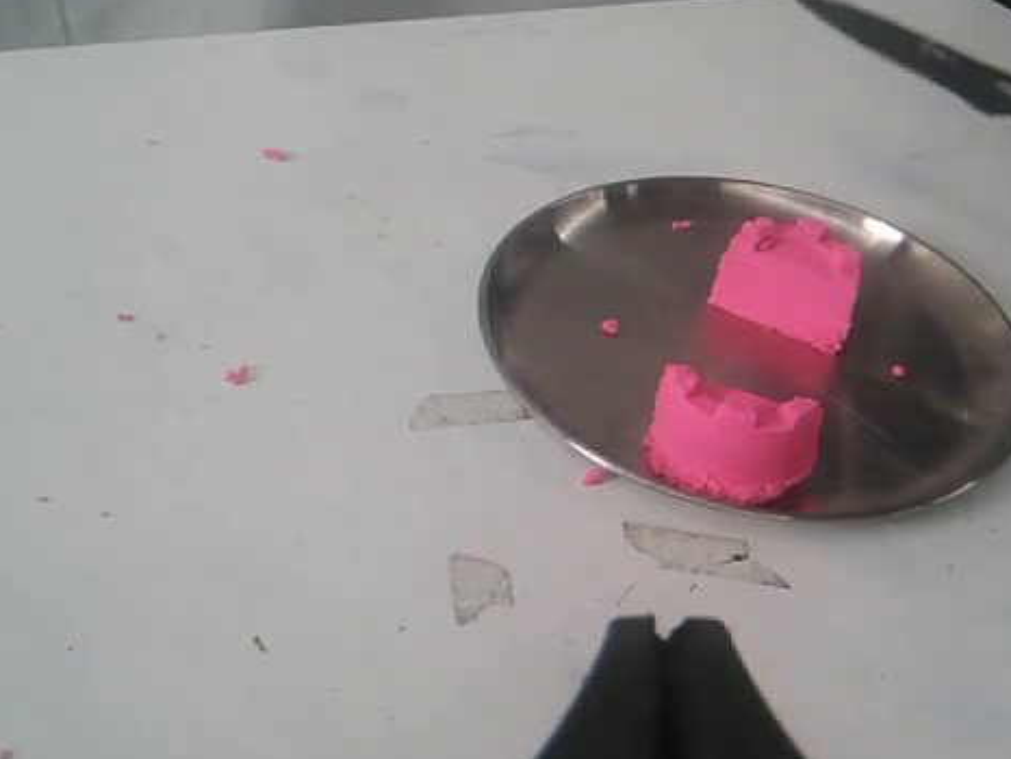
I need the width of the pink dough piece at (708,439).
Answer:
approximately 4.4 cm
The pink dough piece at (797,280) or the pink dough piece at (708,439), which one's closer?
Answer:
the pink dough piece at (708,439)
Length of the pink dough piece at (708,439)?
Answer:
approximately 6.7 cm
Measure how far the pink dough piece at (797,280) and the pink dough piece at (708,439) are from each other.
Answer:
approximately 11.0 cm
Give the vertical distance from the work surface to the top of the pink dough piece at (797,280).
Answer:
approximately 5.2 cm
